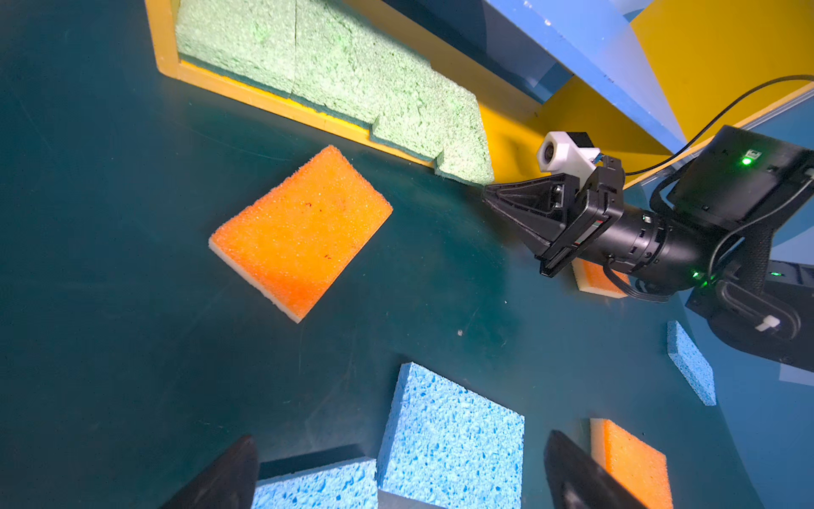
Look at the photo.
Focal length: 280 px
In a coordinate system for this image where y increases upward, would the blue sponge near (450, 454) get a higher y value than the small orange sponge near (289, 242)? no
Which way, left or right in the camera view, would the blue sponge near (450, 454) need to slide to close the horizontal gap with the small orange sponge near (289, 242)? left
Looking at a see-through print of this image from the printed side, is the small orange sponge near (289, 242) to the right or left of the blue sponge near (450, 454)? left
